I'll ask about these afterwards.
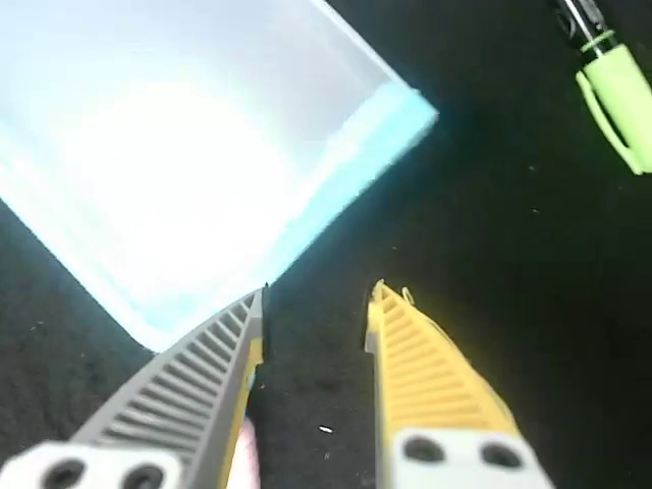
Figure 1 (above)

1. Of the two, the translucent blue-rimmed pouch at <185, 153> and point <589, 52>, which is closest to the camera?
point <589, 52>
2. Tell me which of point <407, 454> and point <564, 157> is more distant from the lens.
point <564, 157>
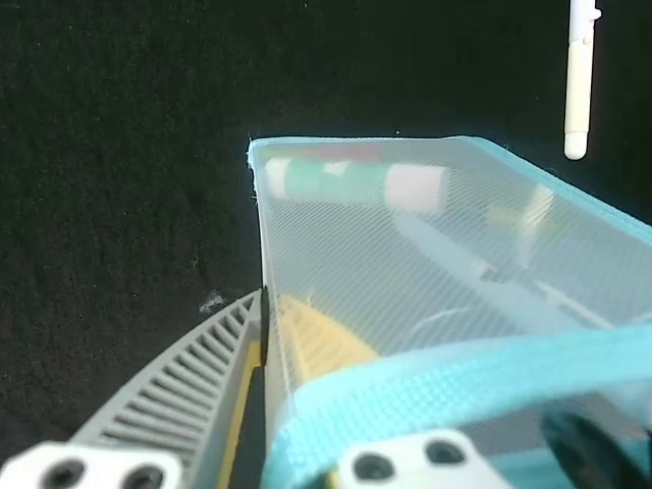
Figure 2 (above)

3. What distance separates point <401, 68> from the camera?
254 mm
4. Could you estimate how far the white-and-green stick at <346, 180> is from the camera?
232 mm
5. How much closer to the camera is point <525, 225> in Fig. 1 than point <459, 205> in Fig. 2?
62 mm
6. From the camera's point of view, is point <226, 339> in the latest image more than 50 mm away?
yes
